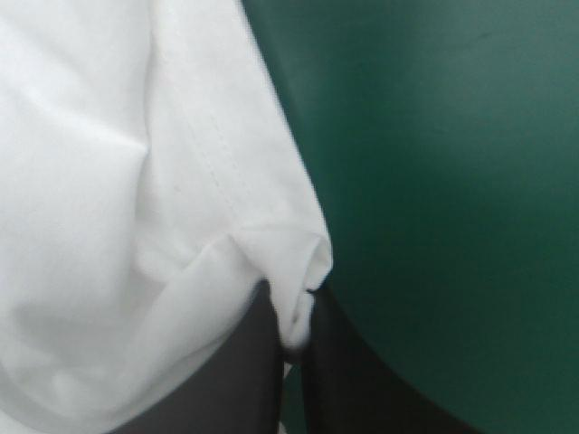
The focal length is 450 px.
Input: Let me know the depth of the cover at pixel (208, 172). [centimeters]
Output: That's 10.8 cm.
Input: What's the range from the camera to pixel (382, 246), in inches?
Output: About 4.5 in.
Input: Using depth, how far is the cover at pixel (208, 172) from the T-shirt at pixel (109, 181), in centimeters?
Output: Just about 2.4 cm.
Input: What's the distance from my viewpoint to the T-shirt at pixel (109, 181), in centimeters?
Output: Roughly 10.8 cm from the viewpoint.
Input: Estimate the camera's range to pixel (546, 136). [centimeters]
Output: Its depth is about 9.8 cm.
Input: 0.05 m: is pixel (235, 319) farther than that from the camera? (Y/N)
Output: Y
